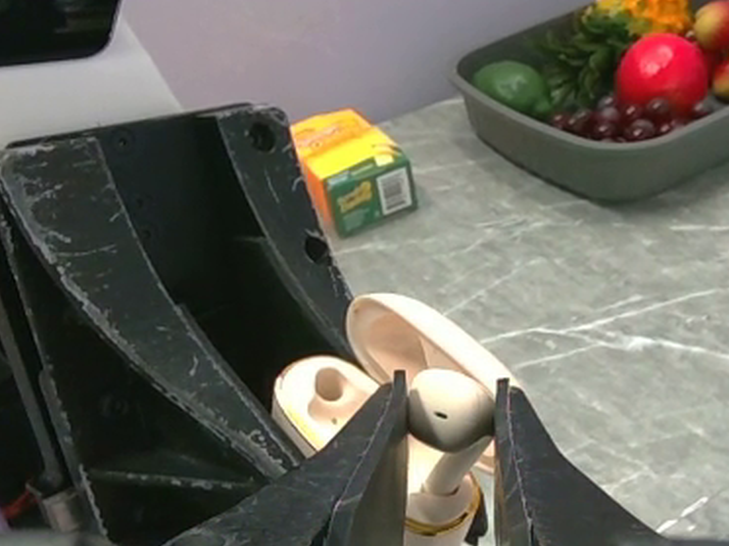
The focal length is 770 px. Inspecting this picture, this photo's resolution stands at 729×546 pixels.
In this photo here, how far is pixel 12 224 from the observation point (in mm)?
175

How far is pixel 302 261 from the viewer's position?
0.201 meters

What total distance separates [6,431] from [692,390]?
37.8 centimetres

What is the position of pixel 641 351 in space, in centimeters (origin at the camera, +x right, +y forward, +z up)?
(17.4, 46.6, -4.9)

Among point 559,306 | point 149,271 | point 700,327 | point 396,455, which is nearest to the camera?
point 396,455

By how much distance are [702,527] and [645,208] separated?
11.49 inches

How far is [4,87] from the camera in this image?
194 mm

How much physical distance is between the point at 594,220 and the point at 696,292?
11.3 centimetres

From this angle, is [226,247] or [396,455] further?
[226,247]

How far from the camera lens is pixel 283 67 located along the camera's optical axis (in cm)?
74.8

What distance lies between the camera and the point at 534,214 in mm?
606

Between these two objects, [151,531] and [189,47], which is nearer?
[151,531]

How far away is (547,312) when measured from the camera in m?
0.512

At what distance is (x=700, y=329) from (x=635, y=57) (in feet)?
0.927

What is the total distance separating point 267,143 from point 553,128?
0.418m

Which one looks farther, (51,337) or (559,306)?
(559,306)

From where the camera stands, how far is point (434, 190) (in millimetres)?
659

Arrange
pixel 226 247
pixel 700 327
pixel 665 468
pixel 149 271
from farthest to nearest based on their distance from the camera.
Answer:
1. pixel 700 327
2. pixel 665 468
3. pixel 226 247
4. pixel 149 271

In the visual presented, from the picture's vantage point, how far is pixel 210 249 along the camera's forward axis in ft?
0.689

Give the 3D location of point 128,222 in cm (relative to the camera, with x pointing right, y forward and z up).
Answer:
(-5.2, 18.1, 1.1)

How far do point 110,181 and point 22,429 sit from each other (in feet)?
0.969

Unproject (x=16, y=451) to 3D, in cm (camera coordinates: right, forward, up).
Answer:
(-18.3, 43.5, -9.6)

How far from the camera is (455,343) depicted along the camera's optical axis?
0.161 meters
